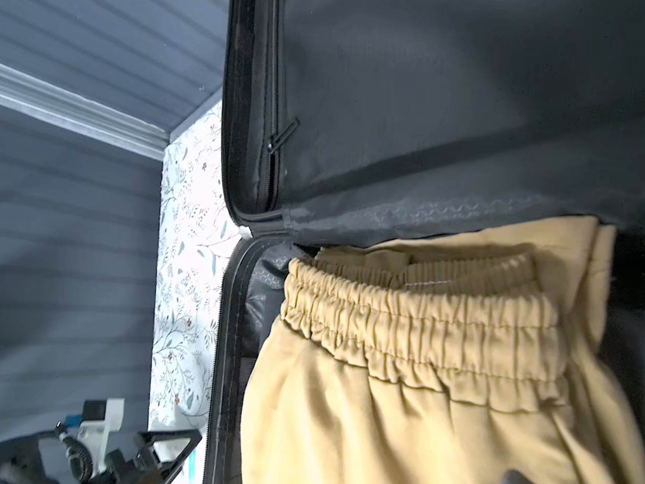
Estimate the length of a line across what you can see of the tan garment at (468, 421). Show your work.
True size ≈ 22.1 cm
Endpoints: (242, 448), (627, 403)
Size in pixels = sqrt((627 - 242)^2 + (448 - 403)^2) = 388 px
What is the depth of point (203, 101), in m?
0.650
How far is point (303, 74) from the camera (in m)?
0.273
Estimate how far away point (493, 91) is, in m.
0.172
